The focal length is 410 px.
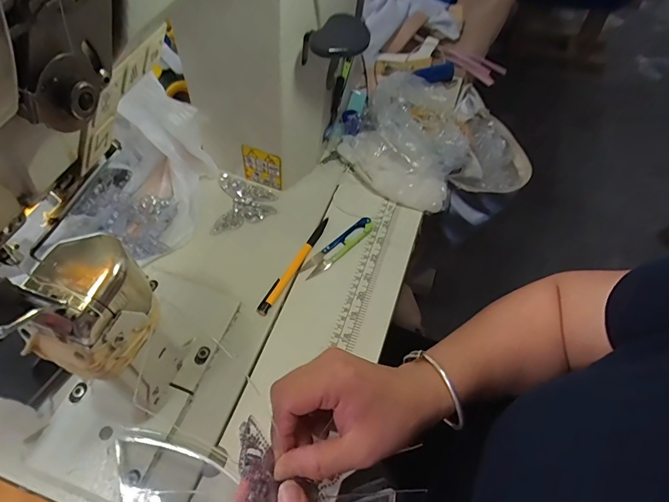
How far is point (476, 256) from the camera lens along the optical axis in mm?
1733

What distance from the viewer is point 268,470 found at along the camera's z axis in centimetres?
26.5

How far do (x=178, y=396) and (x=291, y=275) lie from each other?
0.16 meters

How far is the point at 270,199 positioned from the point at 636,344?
0.38 metres

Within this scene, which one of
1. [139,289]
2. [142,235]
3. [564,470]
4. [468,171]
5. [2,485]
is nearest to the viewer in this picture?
[564,470]

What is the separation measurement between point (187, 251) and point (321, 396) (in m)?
0.27

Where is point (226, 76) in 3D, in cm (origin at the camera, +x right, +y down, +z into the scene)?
(-10.6, -17.1, 40.0)

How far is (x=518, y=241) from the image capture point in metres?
1.67

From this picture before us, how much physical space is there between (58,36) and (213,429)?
330 millimetres

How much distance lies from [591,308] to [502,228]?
1387mm

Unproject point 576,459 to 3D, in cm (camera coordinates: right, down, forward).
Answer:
(14.8, 12.7, 25.0)

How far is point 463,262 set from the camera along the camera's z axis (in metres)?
1.75

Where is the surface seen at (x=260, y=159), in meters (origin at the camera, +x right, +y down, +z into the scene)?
(-0.087, -0.107, 0.481)

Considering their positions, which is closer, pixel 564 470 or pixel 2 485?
pixel 564 470

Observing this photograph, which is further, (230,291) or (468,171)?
(468,171)

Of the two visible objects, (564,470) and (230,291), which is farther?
(230,291)

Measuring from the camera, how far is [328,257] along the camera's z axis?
46.6 cm

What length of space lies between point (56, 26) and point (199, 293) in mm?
326

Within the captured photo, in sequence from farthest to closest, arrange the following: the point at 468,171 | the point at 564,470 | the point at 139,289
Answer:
1. the point at 468,171
2. the point at 139,289
3. the point at 564,470

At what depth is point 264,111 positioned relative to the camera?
417 millimetres

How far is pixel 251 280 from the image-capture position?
1.471 feet

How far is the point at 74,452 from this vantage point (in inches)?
13.51

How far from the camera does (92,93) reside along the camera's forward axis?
0.478 feet
